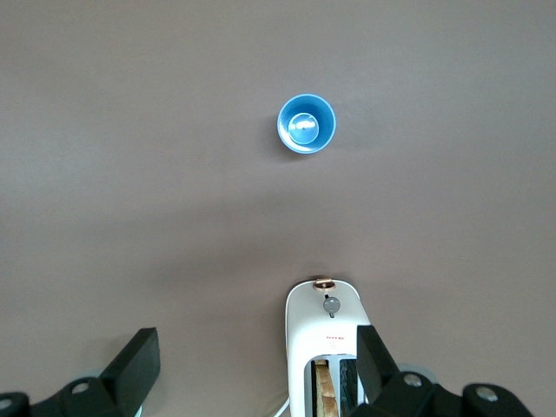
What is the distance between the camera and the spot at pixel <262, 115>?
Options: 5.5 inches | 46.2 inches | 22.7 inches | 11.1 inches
22.7 inches
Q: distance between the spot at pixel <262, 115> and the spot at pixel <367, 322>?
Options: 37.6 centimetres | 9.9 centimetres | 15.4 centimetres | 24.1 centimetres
37.6 centimetres
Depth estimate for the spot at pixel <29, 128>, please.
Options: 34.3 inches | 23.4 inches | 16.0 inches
23.4 inches
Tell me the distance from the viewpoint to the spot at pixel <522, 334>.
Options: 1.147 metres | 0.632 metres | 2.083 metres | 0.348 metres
0.632 metres
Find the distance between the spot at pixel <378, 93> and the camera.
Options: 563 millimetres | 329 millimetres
563 millimetres
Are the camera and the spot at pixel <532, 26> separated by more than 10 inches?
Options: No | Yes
Yes
